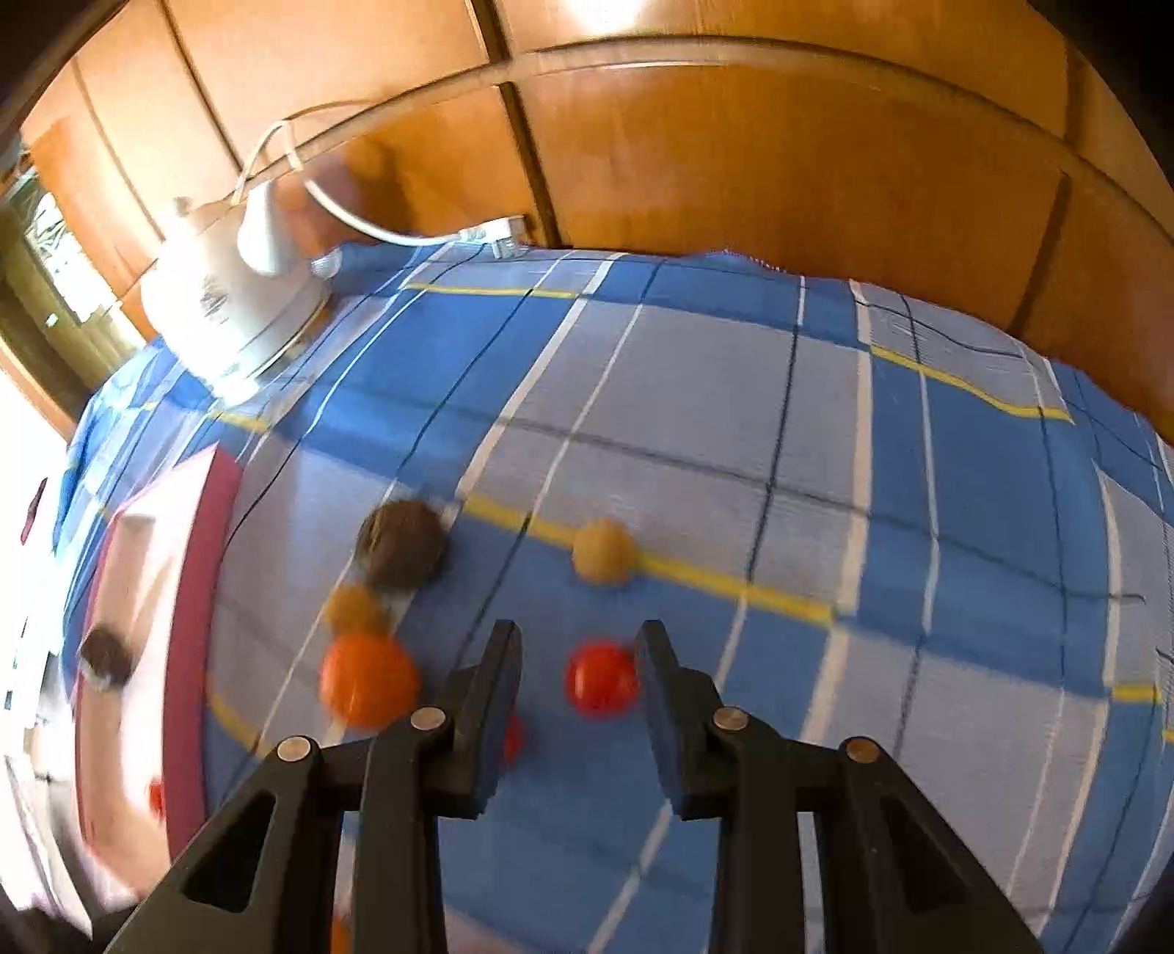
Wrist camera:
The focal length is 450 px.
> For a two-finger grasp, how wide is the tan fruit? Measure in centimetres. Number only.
2.5
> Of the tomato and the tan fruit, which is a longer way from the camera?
tan fruit
